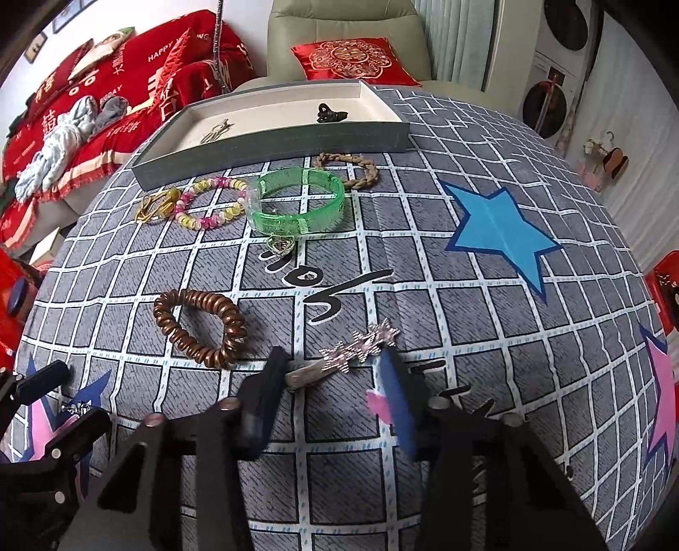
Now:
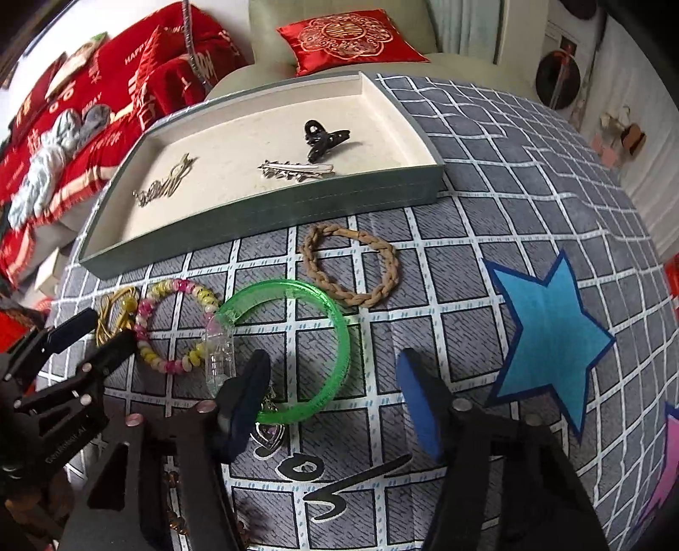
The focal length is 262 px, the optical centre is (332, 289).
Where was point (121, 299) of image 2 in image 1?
[162, 197]
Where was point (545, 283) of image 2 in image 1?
[487, 198]
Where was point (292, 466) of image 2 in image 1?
[296, 275]
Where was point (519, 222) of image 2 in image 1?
[467, 168]
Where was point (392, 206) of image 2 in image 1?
[375, 150]
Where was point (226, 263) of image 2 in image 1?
[259, 171]
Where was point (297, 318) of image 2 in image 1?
[309, 193]
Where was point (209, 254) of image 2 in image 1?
[246, 168]
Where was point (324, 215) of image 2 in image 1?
[330, 150]
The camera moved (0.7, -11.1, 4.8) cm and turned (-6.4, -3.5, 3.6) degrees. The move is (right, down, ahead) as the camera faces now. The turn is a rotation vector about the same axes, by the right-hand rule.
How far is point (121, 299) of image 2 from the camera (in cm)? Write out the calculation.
Match in image 1: (162, 197)
Lens distortion: too large to triangulate
Depth: about 15.7 cm
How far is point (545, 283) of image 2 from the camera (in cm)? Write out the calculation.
Match in image 1: (487, 198)
Lens distortion: too large to triangulate
Depth: about 13.2 cm
